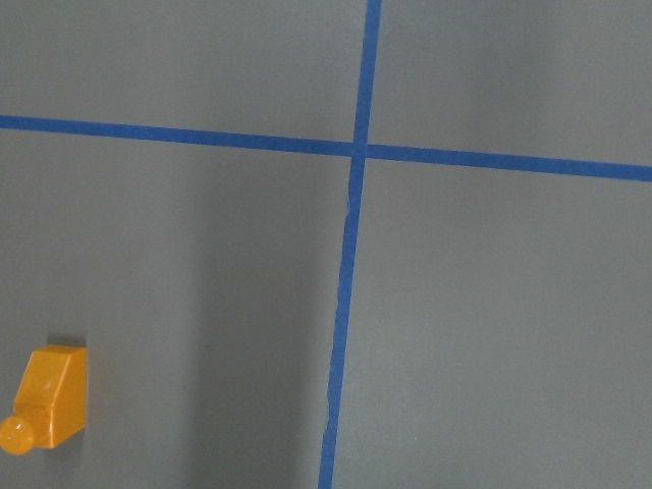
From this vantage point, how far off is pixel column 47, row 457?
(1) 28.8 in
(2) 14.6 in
2
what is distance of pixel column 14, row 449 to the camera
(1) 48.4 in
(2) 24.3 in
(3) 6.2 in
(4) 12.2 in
4
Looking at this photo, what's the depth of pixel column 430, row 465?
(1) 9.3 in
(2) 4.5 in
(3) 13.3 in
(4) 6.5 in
3
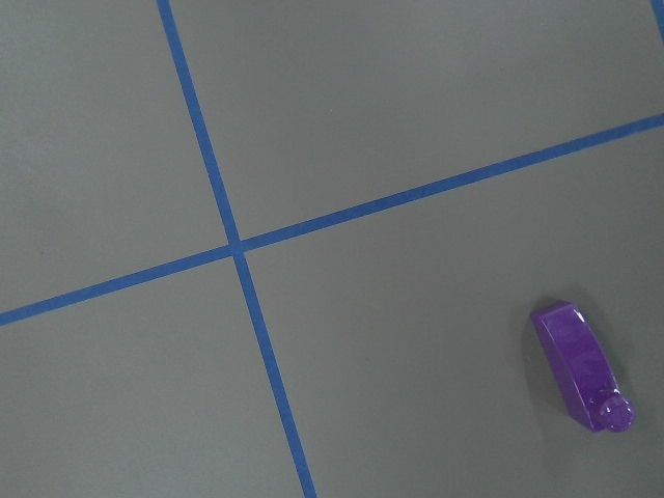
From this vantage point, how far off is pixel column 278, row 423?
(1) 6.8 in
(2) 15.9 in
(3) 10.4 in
2
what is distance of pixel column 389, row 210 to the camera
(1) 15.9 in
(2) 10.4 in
1
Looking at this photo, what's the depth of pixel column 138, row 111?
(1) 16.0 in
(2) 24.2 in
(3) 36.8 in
1
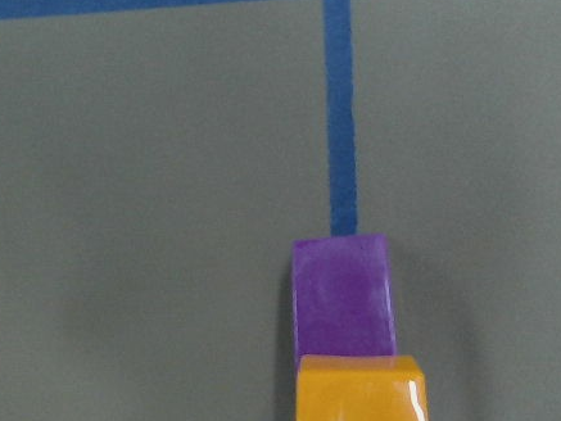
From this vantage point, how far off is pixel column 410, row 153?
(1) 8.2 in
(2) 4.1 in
1
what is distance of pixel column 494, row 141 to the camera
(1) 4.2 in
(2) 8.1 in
2
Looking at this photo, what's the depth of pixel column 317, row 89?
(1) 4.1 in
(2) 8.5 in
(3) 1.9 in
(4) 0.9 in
2
